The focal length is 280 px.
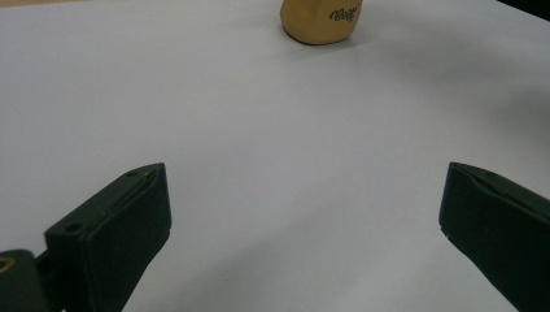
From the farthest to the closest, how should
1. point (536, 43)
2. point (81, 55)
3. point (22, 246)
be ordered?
point (536, 43)
point (81, 55)
point (22, 246)

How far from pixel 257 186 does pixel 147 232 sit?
0.325 ft

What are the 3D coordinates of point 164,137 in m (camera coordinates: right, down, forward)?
(-0.074, -0.013, 0.187)

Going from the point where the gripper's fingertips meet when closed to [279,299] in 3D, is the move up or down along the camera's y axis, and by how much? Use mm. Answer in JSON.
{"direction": "down", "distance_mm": 59}

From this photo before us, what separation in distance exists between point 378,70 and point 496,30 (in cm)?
26.2

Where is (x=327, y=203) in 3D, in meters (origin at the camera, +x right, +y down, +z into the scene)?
(0.031, 0.028, 0.168)

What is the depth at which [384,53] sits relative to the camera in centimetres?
30.6

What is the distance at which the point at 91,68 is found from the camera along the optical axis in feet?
0.742

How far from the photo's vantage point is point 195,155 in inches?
7.07

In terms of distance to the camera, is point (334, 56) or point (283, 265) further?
point (334, 56)

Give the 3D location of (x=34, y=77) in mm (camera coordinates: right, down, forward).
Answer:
(-181, -59, 210)

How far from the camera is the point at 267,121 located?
0.210 m

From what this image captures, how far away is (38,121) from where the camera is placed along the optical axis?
0.182m

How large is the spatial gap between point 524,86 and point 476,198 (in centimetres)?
31.8

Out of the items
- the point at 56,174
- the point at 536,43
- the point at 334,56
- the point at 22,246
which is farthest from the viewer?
the point at 536,43

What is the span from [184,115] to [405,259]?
0.552ft

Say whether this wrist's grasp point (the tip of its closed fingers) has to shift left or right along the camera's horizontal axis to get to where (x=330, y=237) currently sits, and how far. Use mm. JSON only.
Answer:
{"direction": "right", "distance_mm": 20}

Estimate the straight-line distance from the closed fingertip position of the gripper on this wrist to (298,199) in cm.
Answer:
5.7

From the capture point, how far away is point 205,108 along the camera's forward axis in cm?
21.1

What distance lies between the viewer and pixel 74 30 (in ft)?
0.857

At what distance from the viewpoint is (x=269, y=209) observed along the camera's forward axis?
16.0cm

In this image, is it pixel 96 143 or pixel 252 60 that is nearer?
pixel 96 143

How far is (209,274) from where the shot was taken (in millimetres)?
133

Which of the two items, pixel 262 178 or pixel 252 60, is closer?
pixel 262 178

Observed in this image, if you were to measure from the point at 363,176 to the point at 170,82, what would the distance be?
165 millimetres

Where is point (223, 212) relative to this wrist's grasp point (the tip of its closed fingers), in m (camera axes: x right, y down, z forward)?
(-0.038, 0.024, 0.042)

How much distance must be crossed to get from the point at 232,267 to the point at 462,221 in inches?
3.92
